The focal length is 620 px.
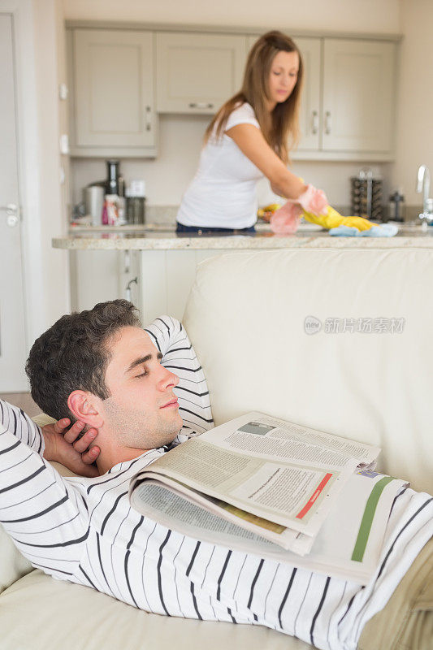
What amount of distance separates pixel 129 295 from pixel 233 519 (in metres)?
1.66

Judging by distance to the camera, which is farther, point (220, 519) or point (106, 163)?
point (106, 163)

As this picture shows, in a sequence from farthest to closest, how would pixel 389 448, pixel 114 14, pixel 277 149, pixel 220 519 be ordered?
pixel 114 14
pixel 277 149
pixel 389 448
pixel 220 519

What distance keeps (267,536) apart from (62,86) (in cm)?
360

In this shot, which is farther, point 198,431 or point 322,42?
point 322,42

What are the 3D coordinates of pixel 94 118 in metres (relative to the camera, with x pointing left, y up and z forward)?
(0.85, 1.45, 4.37)

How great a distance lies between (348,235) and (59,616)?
1.62 meters

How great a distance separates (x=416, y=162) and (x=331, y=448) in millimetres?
3779

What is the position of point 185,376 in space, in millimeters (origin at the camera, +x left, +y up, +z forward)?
(68, -114, 1376)

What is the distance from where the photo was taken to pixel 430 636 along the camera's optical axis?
77 cm

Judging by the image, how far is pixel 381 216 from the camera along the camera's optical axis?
4.98 m

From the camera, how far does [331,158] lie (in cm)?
468

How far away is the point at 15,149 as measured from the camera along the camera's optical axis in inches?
136

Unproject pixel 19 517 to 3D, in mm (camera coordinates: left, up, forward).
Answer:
(283, -277, 899)

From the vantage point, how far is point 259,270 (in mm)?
1387

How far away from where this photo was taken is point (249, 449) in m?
1.10

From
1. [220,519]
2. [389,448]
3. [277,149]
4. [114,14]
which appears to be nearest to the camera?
[220,519]

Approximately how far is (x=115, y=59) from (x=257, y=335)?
3586mm

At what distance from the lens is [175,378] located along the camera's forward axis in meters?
1.16

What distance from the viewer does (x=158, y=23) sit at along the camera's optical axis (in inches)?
169

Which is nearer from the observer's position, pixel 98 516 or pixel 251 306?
pixel 98 516

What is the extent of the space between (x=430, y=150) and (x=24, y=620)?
13.6 ft

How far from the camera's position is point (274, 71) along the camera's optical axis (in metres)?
2.35
